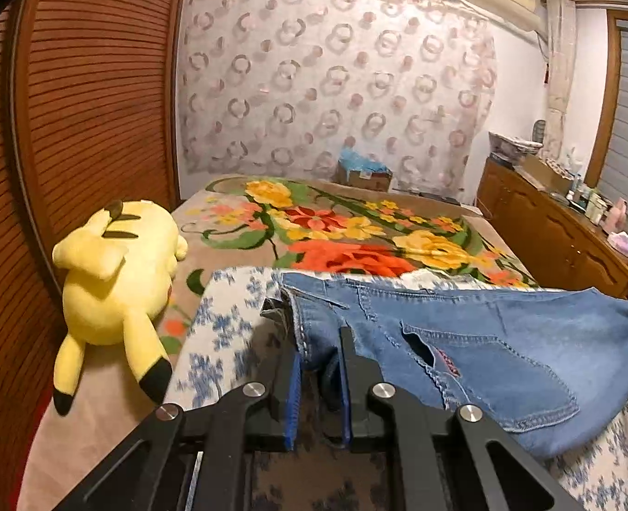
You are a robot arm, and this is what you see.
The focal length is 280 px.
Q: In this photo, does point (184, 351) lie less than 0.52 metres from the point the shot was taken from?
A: Yes
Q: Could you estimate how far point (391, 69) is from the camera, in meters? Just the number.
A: 1.6
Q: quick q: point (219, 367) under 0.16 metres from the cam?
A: No
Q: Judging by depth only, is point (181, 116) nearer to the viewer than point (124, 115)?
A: No
